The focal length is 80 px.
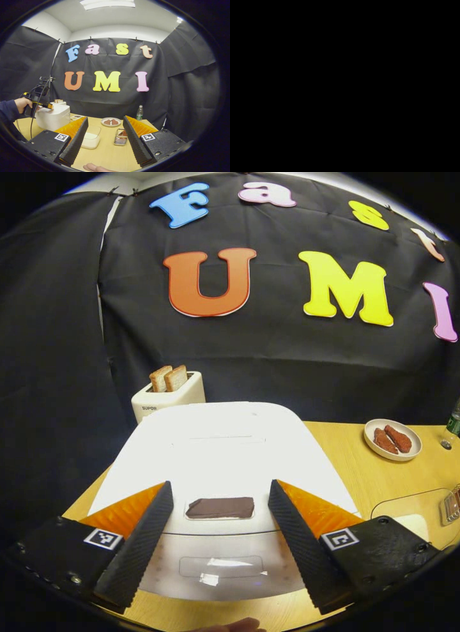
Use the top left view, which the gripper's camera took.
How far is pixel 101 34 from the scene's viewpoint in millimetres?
1218

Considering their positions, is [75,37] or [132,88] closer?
[132,88]

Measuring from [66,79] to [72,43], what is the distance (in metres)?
0.788

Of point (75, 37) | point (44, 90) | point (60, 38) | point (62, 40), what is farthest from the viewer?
point (75, 37)

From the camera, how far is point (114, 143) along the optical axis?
1.061ft

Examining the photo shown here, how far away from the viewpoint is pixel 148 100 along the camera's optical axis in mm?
947

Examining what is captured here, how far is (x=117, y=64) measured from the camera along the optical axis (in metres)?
1.032

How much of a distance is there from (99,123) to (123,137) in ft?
1.258

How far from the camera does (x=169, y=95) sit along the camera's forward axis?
0.904m

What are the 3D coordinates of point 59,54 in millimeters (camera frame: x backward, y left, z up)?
(-965, 928, 634)

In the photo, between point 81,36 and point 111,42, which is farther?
point 81,36

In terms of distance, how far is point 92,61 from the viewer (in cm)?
102.2

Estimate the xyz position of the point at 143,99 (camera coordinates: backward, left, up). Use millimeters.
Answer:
(-948, -381, -193)

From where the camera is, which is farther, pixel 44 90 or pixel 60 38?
pixel 60 38

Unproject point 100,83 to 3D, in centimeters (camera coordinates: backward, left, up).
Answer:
(-98.7, 19.0, 3.7)

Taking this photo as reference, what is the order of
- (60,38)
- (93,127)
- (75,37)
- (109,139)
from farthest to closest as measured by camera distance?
(75,37), (60,38), (93,127), (109,139)

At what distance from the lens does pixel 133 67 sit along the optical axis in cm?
101.3

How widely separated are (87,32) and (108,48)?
901mm

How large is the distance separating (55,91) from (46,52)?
745mm

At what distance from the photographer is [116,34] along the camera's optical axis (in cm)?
113.8

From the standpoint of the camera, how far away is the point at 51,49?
2.641 ft

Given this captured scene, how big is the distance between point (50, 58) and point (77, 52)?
0.475 meters

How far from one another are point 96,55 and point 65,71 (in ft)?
1.776
